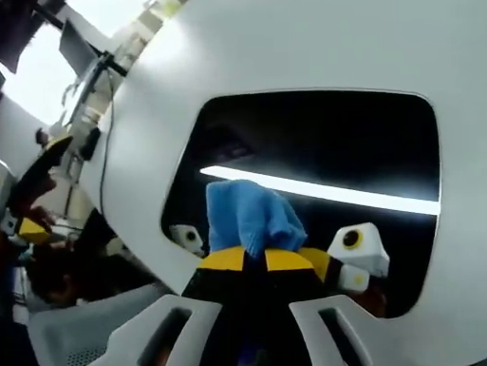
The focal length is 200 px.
Does a 30 mm opening suffice to grasp the blue cleaning cloth across its width? Yes or no?
No

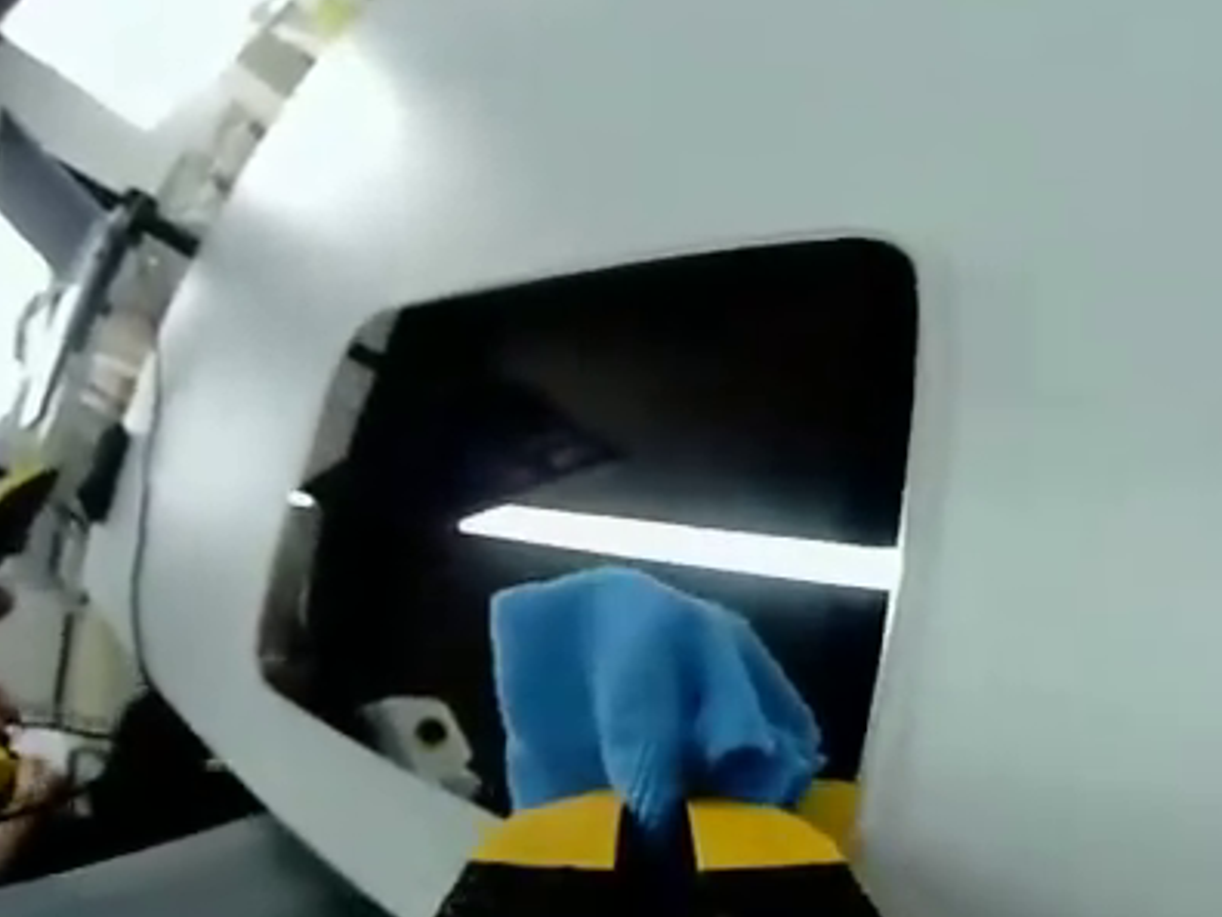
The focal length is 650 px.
Does a 100 mm opening suffice to grasp the blue cloth across its width? Yes or no?
Yes

